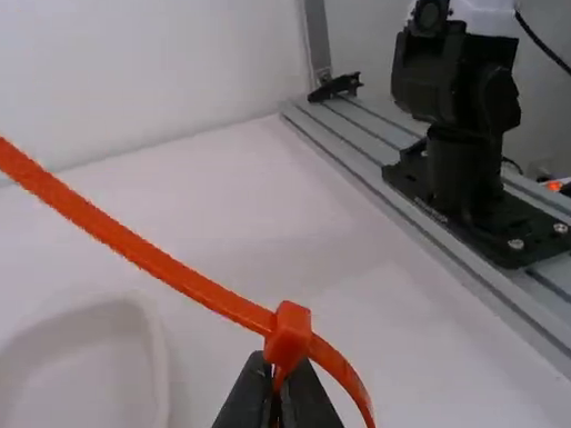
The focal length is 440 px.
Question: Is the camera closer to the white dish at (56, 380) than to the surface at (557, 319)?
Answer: No.

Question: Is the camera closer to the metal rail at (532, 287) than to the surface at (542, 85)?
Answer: Yes.

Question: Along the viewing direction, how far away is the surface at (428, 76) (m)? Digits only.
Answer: 0.325

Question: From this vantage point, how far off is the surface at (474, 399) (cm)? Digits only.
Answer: 27.8

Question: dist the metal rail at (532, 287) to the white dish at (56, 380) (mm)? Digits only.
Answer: 374

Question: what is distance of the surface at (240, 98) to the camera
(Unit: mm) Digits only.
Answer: 865

